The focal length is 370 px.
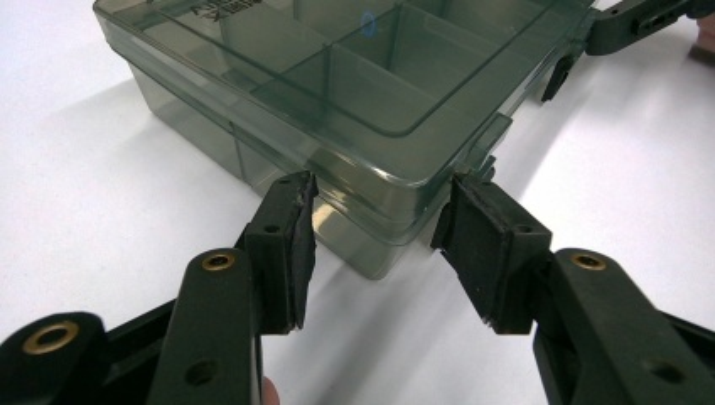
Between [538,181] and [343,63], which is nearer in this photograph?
[343,63]

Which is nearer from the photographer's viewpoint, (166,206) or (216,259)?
(216,259)

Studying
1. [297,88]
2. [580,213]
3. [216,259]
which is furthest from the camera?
[580,213]

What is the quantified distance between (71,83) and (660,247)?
0.269 metres

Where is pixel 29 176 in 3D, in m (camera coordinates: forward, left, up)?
(0.136, 0.123, 0.010)

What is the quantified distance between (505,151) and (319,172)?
0.375 ft

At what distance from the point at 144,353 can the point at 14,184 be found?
0.120 meters

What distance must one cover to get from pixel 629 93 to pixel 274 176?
22.1cm

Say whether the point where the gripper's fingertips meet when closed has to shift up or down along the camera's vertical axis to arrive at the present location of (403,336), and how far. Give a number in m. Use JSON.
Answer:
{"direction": "down", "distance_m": 0.035}

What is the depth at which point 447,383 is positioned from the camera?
11.0 centimetres

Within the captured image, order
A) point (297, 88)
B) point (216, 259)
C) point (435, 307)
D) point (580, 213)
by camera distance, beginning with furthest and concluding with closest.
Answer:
1. point (580, 213)
2. point (435, 307)
3. point (297, 88)
4. point (216, 259)

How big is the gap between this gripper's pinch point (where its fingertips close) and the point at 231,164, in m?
0.065

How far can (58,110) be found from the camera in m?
0.158

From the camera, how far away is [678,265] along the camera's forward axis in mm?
145

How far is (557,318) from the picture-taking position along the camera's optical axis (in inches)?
2.63

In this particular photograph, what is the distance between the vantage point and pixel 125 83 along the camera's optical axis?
172 millimetres

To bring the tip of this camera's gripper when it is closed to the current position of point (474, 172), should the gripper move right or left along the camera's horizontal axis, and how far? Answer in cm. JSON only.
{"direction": "right", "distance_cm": 2.4}

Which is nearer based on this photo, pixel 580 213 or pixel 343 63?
pixel 343 63

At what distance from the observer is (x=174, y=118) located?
5.76 inches

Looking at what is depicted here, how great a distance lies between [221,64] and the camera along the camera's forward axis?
10.6 centimetres

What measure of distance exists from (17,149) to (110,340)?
13.2 centimetres

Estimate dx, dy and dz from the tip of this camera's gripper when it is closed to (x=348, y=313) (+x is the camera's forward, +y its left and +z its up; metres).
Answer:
(0.006, 0.013, -0.029)

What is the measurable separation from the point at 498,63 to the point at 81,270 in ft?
0.503

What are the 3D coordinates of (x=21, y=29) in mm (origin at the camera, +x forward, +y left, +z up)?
(187, 173, 89)

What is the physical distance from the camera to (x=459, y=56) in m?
0.157

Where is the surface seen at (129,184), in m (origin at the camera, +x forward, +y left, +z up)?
(0.139, 0.088, 0.007)

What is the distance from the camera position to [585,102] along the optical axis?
205 millimetres
